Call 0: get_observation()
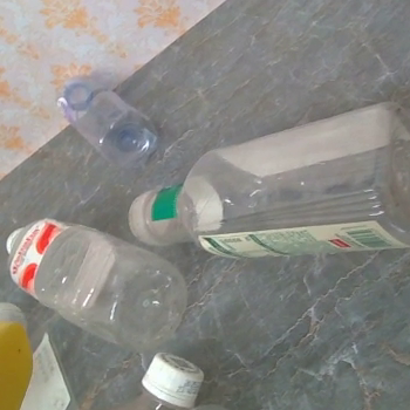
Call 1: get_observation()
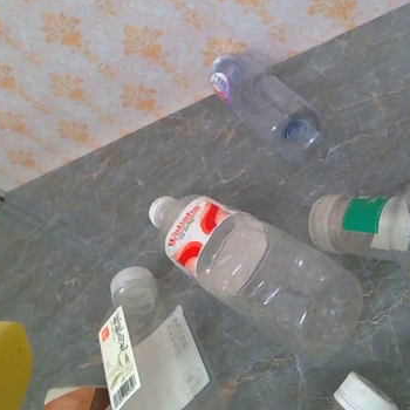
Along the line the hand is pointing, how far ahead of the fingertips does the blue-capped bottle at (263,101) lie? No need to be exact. 325 millimetres.
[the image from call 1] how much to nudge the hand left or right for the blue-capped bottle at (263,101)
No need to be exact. Right: 6 millimetres.
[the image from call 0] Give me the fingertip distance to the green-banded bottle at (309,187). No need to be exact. 123 millimetres.
